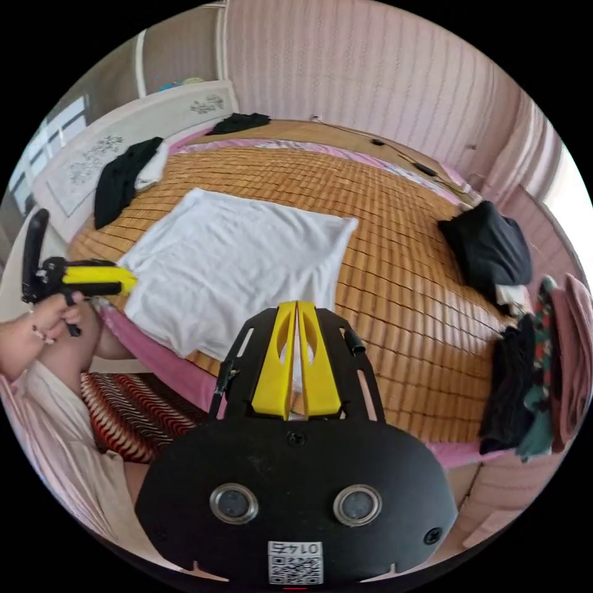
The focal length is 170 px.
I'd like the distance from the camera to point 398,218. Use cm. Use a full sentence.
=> Point 398,218 appears at a camera distance of 37.7 cm.
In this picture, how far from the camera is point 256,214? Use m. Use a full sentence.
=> Looking through the camera, point 256,214 is about 0.352 m away.
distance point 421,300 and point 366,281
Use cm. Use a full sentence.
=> Point 421,300 and point 366,281 are 11.3 cm apart.
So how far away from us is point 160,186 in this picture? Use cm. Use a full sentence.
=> The z-distance from the camera to point 160,186 is 45.4 cm.
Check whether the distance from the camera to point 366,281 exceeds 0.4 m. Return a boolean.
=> False
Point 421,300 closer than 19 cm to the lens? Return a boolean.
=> False
